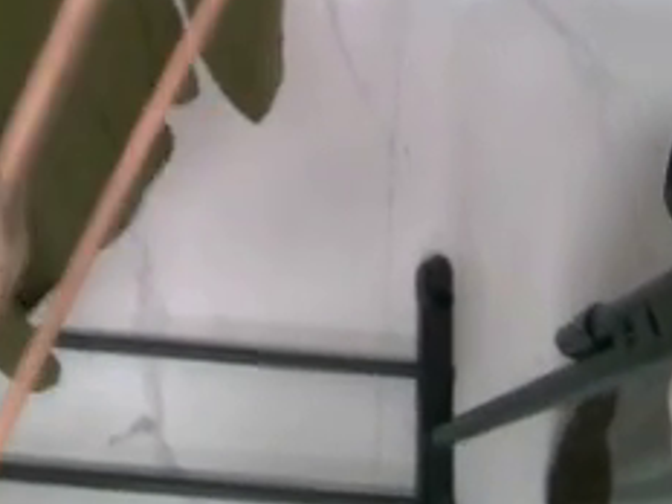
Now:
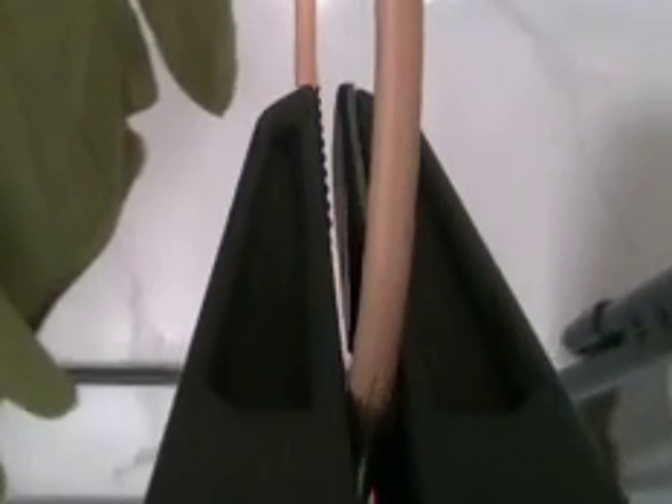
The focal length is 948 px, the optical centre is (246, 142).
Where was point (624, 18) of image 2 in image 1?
[659, 28]
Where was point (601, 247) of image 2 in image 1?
[615, 250]
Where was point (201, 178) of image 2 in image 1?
[219, 156]
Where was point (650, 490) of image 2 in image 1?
[639, 502]
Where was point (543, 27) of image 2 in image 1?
[575, 31]
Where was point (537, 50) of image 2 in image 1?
[567, 54]
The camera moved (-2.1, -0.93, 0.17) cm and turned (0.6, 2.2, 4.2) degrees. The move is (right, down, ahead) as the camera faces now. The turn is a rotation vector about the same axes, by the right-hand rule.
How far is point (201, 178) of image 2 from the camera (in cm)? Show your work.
Same point in image 1: (219, 156)
Lens distortion: small
Without the rotation = (219, 156) rotated by (-0.6, -2.2, -4.2) degrees = (184, 169)
Parallax in x = 184 - 201 = -17 px
Pixels from centre = 184 - 246 = -62 px
Depth = (focal length * move right - pixels from centre * move ahead) / parallax = (948 * (-2.1) - (-62) * 0.17) / (-17) = (-1990.8 - (-10.54)) / (-17) = -1980.26 / (-17) = 116.5 cm
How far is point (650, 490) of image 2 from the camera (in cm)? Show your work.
Same point in image 1: (639, 502)
Lens distortion: small
Without the rotation = (639, 502) rotated by (-0.6, -2.2, -4.2) degrees = (624, 480)
Parallax in x = 624 - 650 = -26 px
Pixels from centre = 624 - 246 = 378 px
Depth = (focal length * move right - pixels from centre * move ahead) / parallax = (948 * (-2.1) - 378 * 0.17) / (-26) = (-1990.8 - 64.26) / (-26) = -2055.06 / (-26) = 79.0 cm
